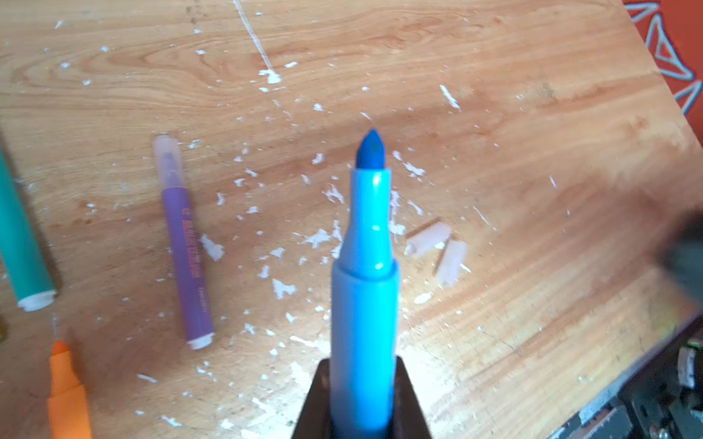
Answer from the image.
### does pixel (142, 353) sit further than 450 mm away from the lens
Nope.

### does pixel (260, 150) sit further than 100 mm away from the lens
Yep.

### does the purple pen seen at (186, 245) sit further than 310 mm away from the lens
Nope.

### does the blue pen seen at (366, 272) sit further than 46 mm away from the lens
Yep.

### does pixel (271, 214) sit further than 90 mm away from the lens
Yep.

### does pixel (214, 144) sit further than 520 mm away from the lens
Nope.

